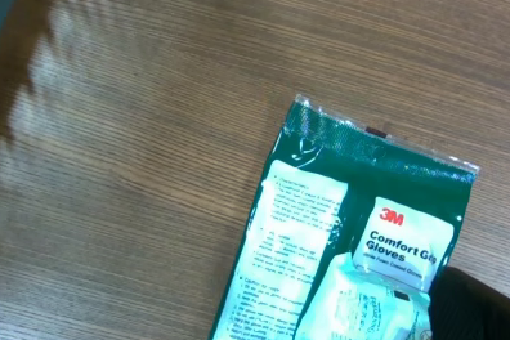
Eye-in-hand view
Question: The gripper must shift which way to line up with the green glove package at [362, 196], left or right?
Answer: Right, I think.

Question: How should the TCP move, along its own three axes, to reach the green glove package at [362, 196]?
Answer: The gripper should go 0.097 meters to the right, 0.077 meters down and 0.161 meters forward.

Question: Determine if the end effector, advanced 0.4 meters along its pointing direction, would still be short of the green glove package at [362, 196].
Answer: No.

